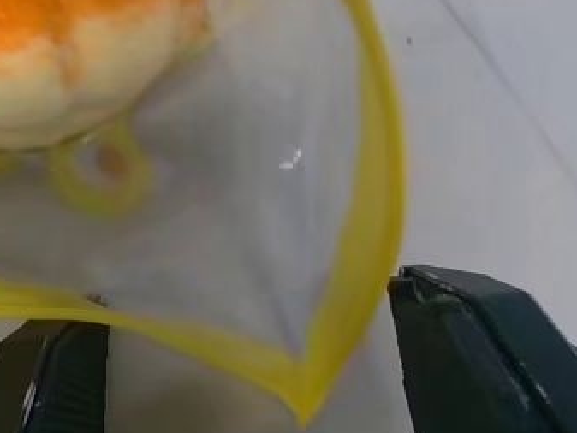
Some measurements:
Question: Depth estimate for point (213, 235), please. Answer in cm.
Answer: 11.3 centimeters

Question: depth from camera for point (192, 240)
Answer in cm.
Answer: 11.2 centimeters

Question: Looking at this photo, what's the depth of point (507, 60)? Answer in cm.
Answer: 18.3 centimeters

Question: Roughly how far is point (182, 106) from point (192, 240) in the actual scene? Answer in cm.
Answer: 2.4 centimeters

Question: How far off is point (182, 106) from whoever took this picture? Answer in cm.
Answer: 11.8 centimeters

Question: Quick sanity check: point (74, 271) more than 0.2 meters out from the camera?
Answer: No

